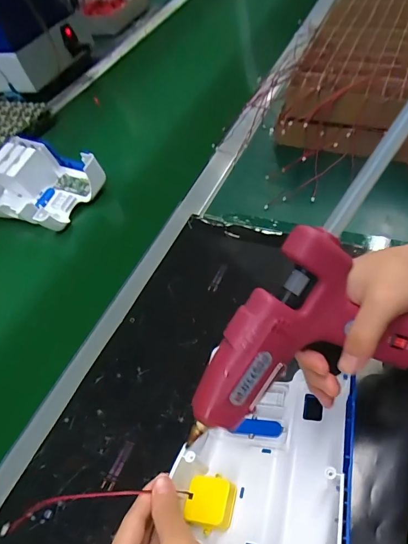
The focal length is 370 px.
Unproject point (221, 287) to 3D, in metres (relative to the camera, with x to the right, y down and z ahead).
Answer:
(0.024, 0.022, 0.486)

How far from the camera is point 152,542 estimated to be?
0.25m

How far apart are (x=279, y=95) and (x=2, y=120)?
1.817 ft

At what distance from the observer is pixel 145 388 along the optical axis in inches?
15.91

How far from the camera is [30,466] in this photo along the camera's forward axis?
1.205ft

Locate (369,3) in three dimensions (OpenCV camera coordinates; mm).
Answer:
(331, -519, 795)

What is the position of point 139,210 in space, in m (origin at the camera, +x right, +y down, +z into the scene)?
(-0.215, -0.198, 1.380)

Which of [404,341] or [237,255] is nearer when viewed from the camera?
[404,341]

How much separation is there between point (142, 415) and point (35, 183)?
0.45 metres

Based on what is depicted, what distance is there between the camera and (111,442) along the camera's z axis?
0.37 m

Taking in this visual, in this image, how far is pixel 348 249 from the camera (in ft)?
1.61

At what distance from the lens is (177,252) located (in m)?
0.53

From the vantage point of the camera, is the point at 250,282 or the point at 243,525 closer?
the point at 243,525

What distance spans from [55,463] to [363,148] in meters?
0.59

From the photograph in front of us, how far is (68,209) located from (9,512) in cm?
43.7

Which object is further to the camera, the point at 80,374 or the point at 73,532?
the point at 80,374

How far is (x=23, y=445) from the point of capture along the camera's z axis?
38.0 cm

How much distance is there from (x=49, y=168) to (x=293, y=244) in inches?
22.74

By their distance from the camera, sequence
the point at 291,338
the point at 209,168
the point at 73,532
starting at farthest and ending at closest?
the point at 209,168 → the point at 73,532 → the point at 291,338

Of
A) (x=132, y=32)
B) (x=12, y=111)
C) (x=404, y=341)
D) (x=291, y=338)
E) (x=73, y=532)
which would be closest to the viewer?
(x=291, y=338)

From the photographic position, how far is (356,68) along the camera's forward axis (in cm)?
61.7

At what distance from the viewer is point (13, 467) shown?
0.37 m

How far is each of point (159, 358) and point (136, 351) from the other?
2.9 centimetres
